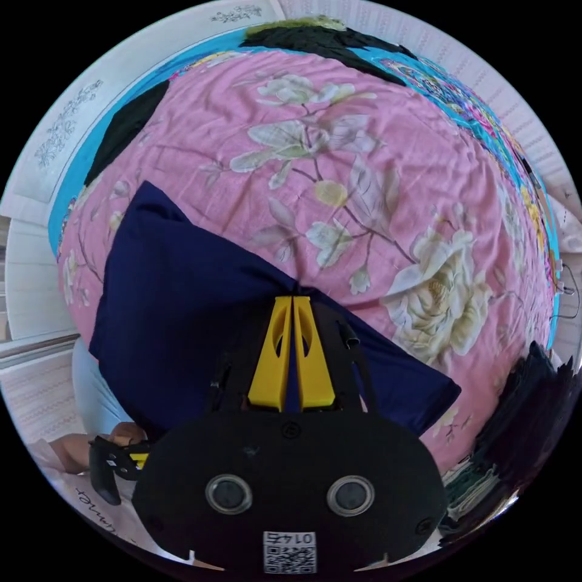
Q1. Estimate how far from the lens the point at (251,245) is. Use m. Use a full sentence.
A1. Measured from the camera, the point at (251,245) is 0.149m away.

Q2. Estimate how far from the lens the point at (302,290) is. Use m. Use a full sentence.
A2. Measured from the camera, the point at (302,290) is 0.147m away.

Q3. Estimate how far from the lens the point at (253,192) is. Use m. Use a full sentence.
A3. Measured from the camera, the point at (253,192) is 0.146m away.

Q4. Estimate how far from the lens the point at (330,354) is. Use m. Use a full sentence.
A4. Measured from the camera, the point at (330,354) is 0.075m away.

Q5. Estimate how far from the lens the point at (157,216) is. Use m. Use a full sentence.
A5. Measured from the camera, the point at (157,216) is 0.139m away.

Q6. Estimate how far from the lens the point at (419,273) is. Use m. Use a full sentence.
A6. Measured from the camera, the point at (419,273) is 0.142m away.

